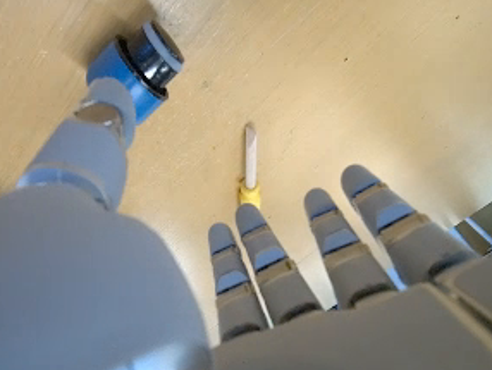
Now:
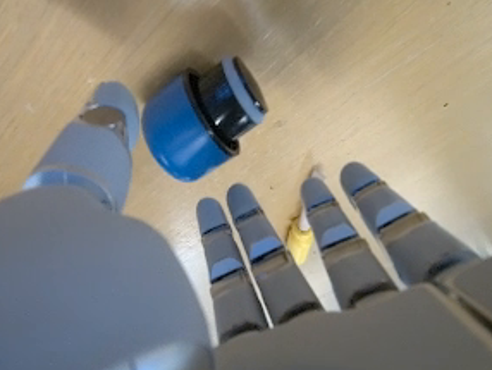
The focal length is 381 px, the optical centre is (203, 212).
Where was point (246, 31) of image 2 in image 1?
[159, 3]
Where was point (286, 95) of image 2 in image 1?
[206, 57]
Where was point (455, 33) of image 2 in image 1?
out of view
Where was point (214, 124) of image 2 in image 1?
[142, 74]
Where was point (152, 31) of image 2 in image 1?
[85, 6]
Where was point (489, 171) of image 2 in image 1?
[407, 122]
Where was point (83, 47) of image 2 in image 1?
[33, 22]
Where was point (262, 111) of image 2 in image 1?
[179, 60]
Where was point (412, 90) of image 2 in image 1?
[312, 47]
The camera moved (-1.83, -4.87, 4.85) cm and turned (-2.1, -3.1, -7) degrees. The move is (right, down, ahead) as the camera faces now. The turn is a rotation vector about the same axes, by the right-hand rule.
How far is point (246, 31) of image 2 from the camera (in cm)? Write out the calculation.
Match in image 1: (159, 3)
Lens distortion: small, but non-square pixels can throw off triangulation
Depth: about 17.8 cm
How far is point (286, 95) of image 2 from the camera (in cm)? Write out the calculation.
Match in image 1: (206, 57)
Lens distortion: small, but non-square pixels can throw off triangulation
Depth: about 22.4 cm
